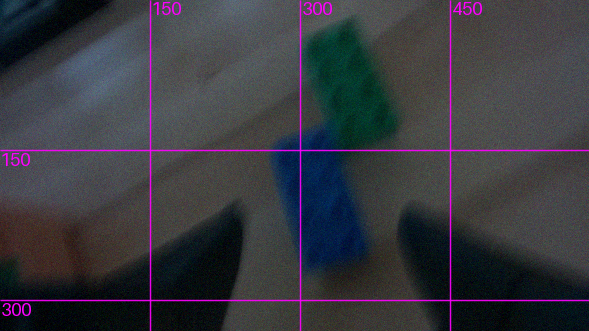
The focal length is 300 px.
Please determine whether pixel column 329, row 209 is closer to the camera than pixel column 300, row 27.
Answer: yes
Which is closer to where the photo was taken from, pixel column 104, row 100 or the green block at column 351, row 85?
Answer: the green block at column 351, row 85
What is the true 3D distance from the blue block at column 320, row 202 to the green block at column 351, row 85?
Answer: 6.0 cm
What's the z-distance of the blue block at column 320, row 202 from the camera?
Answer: 14.0 cm
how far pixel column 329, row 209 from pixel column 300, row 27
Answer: 11.4 cm
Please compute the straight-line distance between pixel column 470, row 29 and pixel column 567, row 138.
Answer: 7.3 cm
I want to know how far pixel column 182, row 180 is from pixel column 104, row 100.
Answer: 8.3 cm
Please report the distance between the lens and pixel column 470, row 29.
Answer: 16.1 cm
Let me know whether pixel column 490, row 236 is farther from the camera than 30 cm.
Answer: no
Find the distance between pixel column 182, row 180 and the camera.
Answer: 17.5 cm
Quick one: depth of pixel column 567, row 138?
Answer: 14.2 cm
